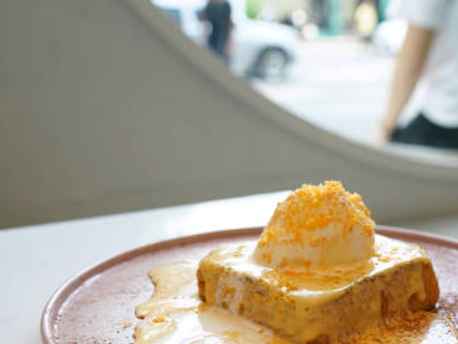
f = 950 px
How long is the vanilla ice cream scoop near x=317, y=229?
[1] 0.058 metres
[2] 0.121 metres
[3] 0.013 metres
[4] 0.028 metres
-> 1
How far is the caramelized toast crust near x=321, y=292 away from the vanilla ice cream scoop near x=317, y=229?
[1] 0.043 metres
[2] 0.087 metres
[3] 0.177 metres
-> 1
What is the distance between the camera and the caramelized toast crust near x=321, y=292?
[1] 0.245 metres
[2] 0.441 metres
-> 2
